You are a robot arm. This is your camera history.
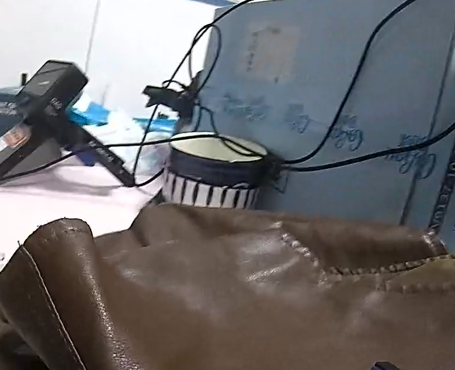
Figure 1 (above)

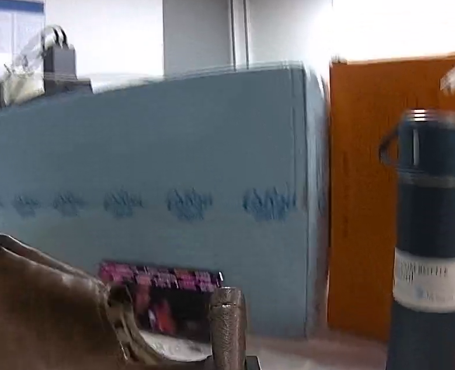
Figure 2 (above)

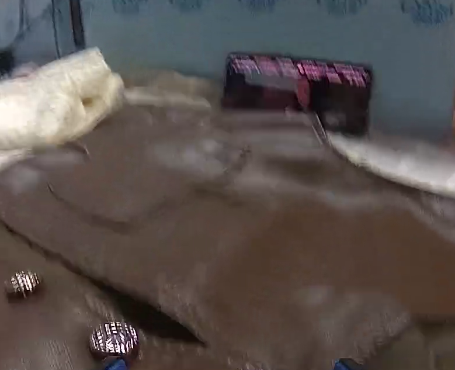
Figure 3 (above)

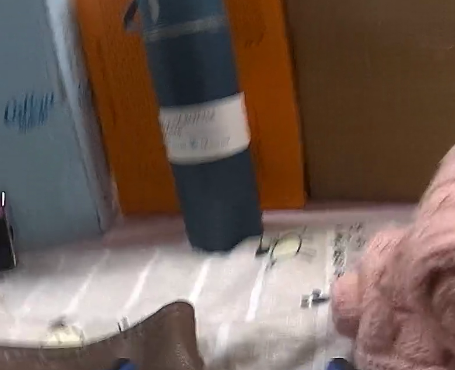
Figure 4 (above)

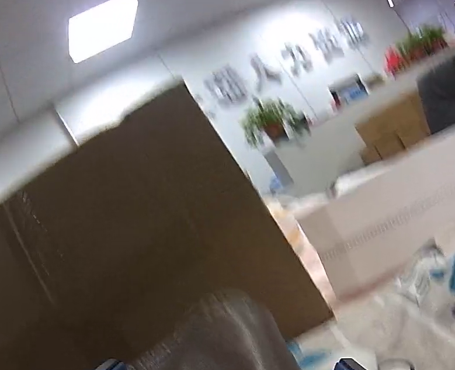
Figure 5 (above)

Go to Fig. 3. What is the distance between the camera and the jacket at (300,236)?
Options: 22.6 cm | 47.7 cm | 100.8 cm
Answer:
22.6 cm
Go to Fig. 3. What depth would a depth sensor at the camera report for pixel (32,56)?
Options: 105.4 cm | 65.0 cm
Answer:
65.0 cm
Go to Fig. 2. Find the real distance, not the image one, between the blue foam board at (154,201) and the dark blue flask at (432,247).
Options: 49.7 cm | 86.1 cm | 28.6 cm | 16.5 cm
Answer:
28.6 cm
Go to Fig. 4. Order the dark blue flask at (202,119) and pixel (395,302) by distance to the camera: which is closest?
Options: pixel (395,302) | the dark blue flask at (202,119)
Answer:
pixel (395,302)
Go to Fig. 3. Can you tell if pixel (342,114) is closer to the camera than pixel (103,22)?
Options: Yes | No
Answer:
Yes
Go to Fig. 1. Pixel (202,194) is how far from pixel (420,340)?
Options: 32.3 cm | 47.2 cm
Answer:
32.3 cm
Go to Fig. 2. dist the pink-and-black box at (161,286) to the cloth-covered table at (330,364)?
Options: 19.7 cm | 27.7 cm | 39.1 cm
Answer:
19.7 cm
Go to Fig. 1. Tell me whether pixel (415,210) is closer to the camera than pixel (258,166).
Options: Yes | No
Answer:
Yes
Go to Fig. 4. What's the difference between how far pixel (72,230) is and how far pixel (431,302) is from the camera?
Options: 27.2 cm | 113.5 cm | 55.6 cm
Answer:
27.2 cm
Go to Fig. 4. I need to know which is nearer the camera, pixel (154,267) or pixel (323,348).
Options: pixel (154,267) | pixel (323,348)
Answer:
pixel (323,348)
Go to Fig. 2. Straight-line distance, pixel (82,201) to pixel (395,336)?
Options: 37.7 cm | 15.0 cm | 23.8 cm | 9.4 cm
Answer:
37.7 cm
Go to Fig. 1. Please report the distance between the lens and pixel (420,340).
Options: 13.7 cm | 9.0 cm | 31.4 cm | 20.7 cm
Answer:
13.7 cm
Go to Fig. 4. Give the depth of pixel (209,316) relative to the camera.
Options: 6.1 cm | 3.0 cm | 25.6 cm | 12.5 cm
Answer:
25.6 cm
